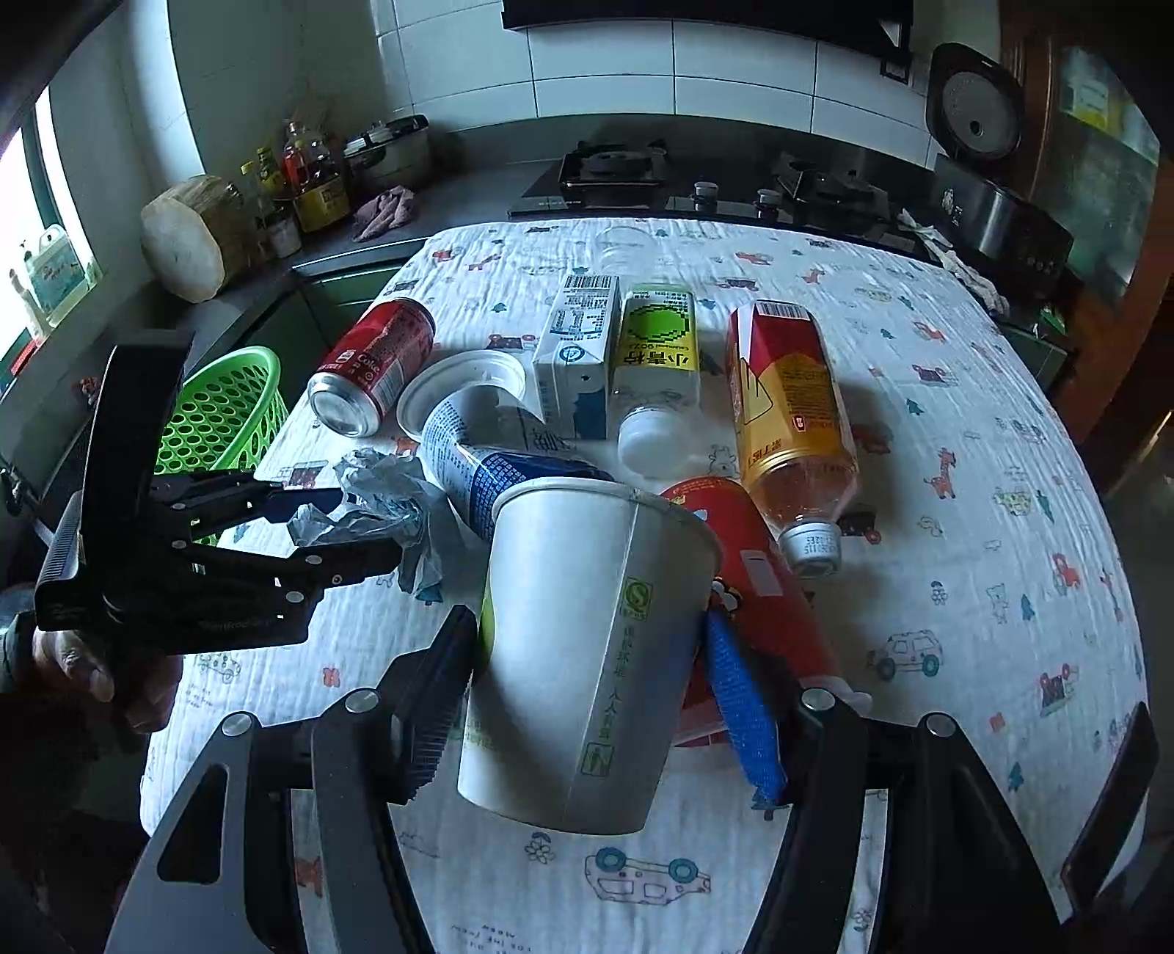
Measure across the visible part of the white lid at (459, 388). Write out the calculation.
Physical size ≈ 9.8 cm
Edge pixels: (396, 412), (522, 365)
Apparent size = sqrt((522 - 396)^2 + (412 - 365)^2) = 134 px
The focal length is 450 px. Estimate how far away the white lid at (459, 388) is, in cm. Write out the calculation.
Distance = focal length * physical size / apparent size = 450 * 9.8 / 134 = 32.9 cm
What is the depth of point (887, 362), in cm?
32.2
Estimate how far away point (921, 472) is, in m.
0.253
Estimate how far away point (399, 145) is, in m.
0.711
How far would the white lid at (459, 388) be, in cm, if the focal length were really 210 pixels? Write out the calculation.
Distance = focal length * physical size / apparent size = 210 * 9.8 / 134 = 15.4 cm
